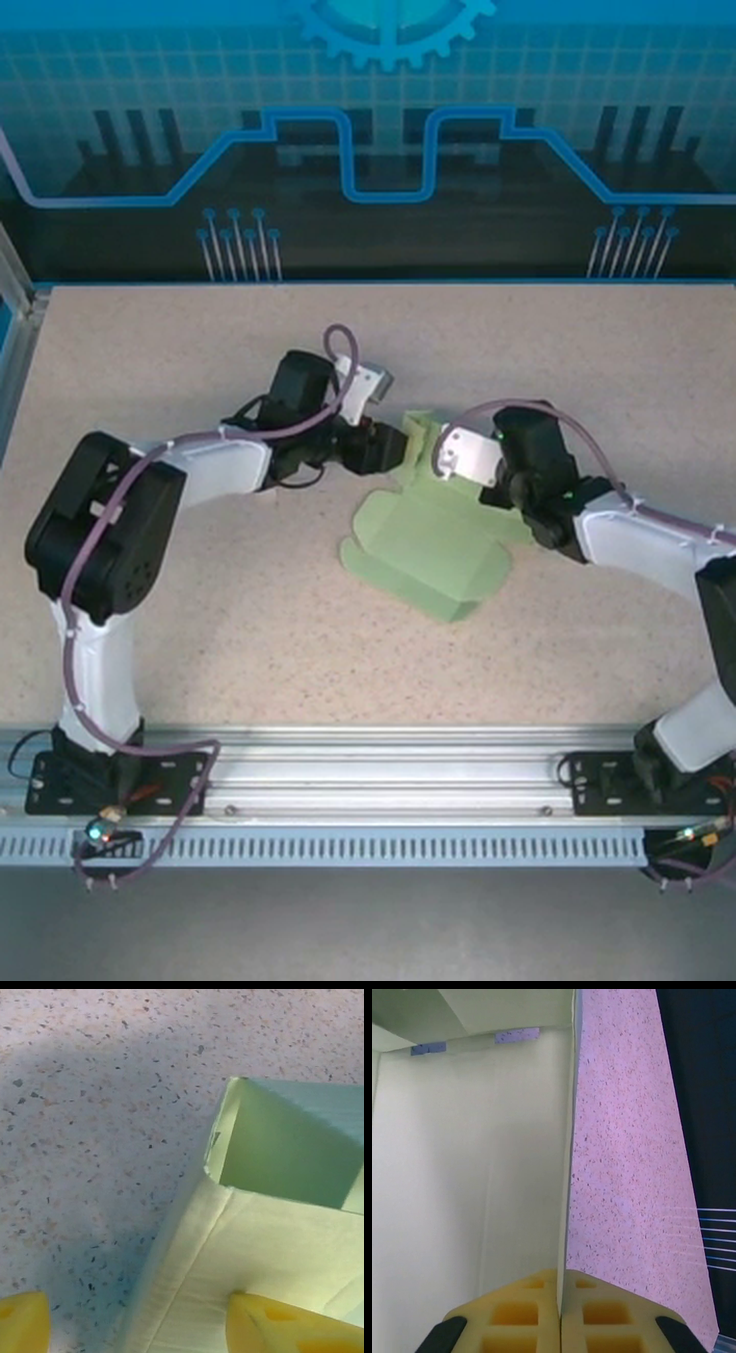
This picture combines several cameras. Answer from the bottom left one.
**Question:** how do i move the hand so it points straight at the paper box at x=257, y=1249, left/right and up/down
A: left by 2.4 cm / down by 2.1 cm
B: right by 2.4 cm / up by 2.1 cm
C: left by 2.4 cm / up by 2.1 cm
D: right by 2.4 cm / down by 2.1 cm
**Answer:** B

